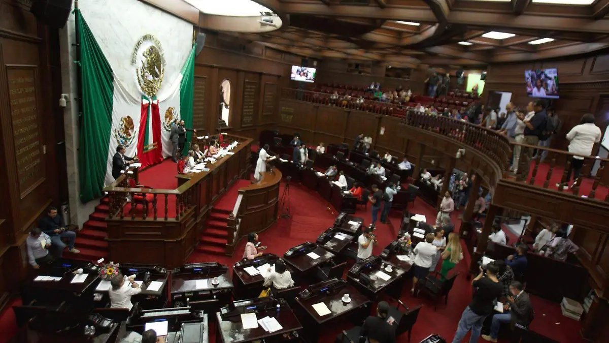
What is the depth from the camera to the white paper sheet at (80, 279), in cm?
589.5
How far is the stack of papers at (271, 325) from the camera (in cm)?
511.3
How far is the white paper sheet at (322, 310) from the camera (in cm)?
566.4
